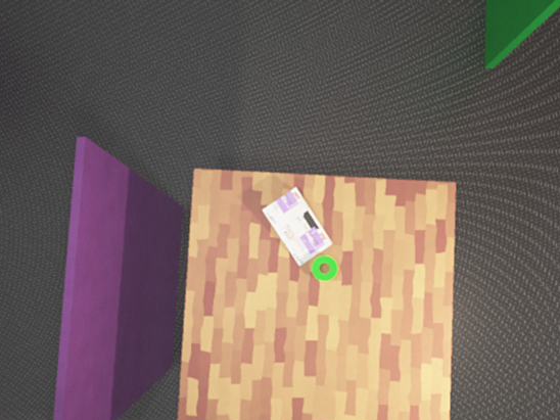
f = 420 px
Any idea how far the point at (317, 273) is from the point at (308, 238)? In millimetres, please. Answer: 99
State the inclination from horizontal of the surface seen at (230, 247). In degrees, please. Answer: 0
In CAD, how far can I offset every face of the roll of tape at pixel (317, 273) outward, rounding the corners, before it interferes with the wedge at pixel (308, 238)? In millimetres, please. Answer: 9
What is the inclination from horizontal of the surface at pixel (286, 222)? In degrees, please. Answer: 10
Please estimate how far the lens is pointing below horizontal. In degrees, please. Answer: 82
